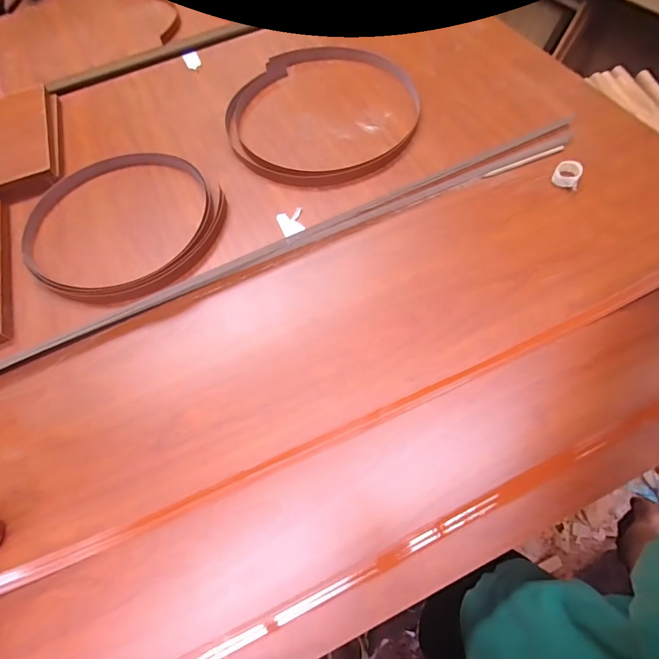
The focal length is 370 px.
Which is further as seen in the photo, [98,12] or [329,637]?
[98,12]

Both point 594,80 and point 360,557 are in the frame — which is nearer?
point 360,557

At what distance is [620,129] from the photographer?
708 millimetres

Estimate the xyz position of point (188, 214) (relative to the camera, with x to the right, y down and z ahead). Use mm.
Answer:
(-240, -195, 630)

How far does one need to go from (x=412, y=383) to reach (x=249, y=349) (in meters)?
0.237

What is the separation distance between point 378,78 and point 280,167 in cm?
31.2

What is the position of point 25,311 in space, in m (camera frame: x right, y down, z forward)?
(-0.456, -0.026, 0.558)

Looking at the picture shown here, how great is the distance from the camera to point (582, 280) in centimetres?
56.6

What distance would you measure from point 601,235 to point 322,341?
0.493 metres

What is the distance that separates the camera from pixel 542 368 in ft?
1.647

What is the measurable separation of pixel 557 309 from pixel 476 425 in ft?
0.725

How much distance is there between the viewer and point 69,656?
0.412 metres

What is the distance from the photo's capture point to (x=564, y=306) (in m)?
0.545

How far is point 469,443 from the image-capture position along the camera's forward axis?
1.538 feet

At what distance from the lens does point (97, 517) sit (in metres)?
0.462

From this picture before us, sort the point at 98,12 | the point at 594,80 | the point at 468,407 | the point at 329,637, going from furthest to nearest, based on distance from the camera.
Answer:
the point at 594,80 → the point at 98,12 → the point at 468,407 → the point at 329,637

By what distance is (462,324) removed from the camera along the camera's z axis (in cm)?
53.5

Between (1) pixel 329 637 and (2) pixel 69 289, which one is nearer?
(1) pixel 329 637

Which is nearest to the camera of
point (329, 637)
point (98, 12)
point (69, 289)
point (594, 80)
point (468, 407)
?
point (329, 637)

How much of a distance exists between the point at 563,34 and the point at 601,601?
2109mm

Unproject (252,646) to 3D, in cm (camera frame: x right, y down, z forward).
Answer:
(-8.4, 34.4, 40.3)

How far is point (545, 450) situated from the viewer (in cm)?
46.4

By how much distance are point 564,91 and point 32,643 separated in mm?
1199
